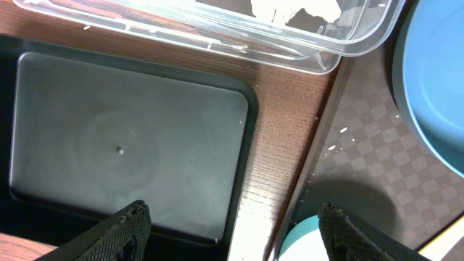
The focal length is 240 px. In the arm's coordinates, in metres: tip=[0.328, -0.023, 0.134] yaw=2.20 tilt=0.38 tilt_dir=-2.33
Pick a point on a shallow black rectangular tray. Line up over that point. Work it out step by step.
Shallow black rectangular tray: pixel (39, 218)
Spot straight below the gripper: (243, 152)
Gap right in the image ~ -0.221 m
Gap up in the image ~ -0.077 m
Image right, in the arm's axes = (cos(yaw), sin(yaw)) = (cos(2.20), sin(2.20)) = (-0.589, 0.808)
Image up, in the arm's axes = (-sin(yaw), cos(yaw)) = (-0.808, -0.589)
Move = gap right * image right + gap up * image up = -0.221 * (-0.589, 0.808) + (-0.077) * (-0.808, -0.589) = (0.192, -0.133) m
New position = tip + move = (0.328, -0.023) + (0.192, -0.133) = (0.520, -0.156) m
Distance to move = sqrt(0.192**2 + (-0.133)**2) = 0.234 m
Lined up to begin with (within 0.02 m)? 0.234 >= 0.02, so no
